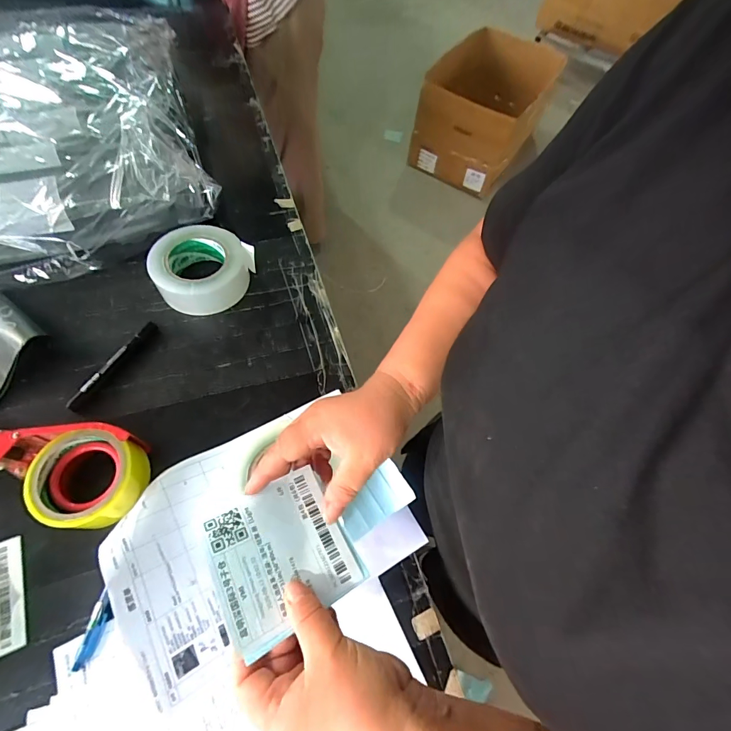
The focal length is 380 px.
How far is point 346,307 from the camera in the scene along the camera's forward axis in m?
1.831

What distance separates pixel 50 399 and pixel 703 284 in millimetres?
612

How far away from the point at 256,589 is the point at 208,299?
1.226ft

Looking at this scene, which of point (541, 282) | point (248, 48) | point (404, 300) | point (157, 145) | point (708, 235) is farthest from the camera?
point (404, 300)

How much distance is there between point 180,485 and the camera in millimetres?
409

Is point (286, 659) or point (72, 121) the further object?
point (72, 121)

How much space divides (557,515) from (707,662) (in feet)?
0.214

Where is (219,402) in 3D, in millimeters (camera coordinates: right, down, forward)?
(-186, 48, 484)

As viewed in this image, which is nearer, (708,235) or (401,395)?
(708,235)

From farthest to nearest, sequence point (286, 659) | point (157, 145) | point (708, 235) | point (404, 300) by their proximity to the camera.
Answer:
point (404, 300)
point (157, 145)
point (286, 659)
point (708, 235)

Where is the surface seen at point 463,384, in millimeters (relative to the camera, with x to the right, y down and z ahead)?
(67, 13, 260)

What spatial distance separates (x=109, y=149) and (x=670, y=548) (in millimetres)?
734

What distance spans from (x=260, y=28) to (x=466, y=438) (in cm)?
143.0

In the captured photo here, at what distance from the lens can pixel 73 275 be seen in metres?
0.542

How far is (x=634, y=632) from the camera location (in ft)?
0.491

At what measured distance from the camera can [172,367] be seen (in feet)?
1.618

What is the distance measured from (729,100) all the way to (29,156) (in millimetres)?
787

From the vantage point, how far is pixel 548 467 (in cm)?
19.0

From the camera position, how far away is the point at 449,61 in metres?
1.943

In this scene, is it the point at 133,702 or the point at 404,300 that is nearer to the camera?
the point at 133,702

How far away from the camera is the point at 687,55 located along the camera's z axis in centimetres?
16.7

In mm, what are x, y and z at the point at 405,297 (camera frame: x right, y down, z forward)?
(202, -344, 1914)

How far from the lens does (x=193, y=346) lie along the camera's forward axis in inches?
20.15
